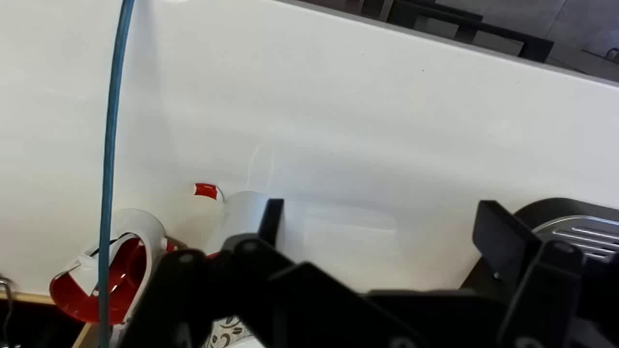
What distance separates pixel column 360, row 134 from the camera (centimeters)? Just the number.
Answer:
39.3
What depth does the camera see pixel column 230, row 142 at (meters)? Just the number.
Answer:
0.399
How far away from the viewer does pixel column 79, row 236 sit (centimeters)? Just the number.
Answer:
47.3
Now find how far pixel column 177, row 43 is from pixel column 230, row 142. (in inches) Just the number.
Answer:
4.5
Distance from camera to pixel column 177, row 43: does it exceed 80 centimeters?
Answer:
nope
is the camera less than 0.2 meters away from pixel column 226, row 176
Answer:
nope
